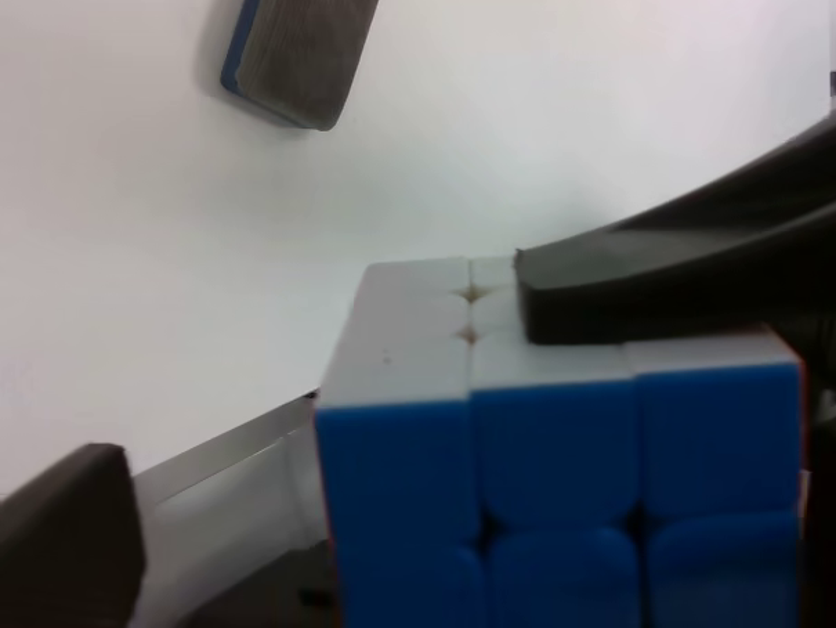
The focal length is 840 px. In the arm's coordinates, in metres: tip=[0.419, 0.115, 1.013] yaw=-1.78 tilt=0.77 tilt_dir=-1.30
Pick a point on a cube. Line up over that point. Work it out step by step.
Cube: pixel (550, 578)
Spot straight below the gripper: (472, 493)
Gap right in the image ≈ 0.000 m
Gap up in the image ≈ -0.008 m
Image right, in the arm's axes = (cos(yaw), sin(yaw)) = (cos(-1.78), sin(-1.78)) = (-0.208, -0.978)
Image up, in the arm's axes = (-sin(yaw), cos(yaw)) = (0.978, -0.208)
Move = gap right × image right + gap up × image up = 0.000 × (-0.208, -0.978) + (-0.008) × (0.978, -0.208) = (-0.008, 0.002) m
Target = tip + move = (0.419, 0.115) + (-0.008, 0.002) = (0.411, 0.117) m
Distance to move = √((-0.008)² + 0.002²) = 0.008 m
Lined up to begin with (within 0.02 m)? 0.008 < 0.02, so yes
